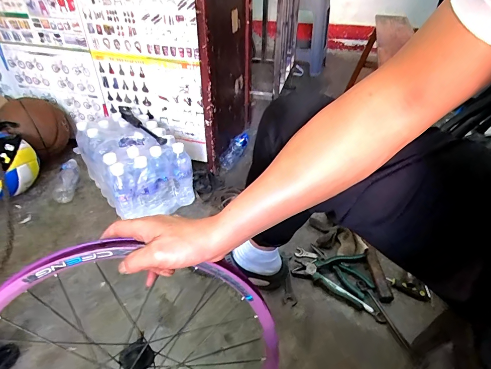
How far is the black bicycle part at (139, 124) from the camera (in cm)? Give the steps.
Endpoints: (118, 106), (163, 144)
Actual size ≈ 18.7 cm
Apparent size = sqrt((163 - 118)^2 + (144 - 106)^2) = 59 px
Focal length ≈ 300 px
Depth = focal length * actual size / apparent size = 300 * 18.7 / 59 = 95.1 cm
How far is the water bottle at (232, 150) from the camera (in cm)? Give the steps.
Endpoints: (247, 133), (222, 168)
Actual size ≈ 17.5 cm
Apparent size = sqrt((247 - 222)^2 + (168 - 133)^2) = 43 px
Depth = focal length * actual size / apparent size = 300 * 17.5 / 43 = 122.1 cm
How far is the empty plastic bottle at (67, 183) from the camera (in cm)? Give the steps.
Endpoints: (73, 158), (60, 203)
Actual size ≈ 16.2 cm
Apparent size = sqrt((73 - 60)^2 + (203 - 158)^2) = 47 px
Depth = focal length * actual size / apparent size = 300 * 16.2 / 47 = 103.4 cm
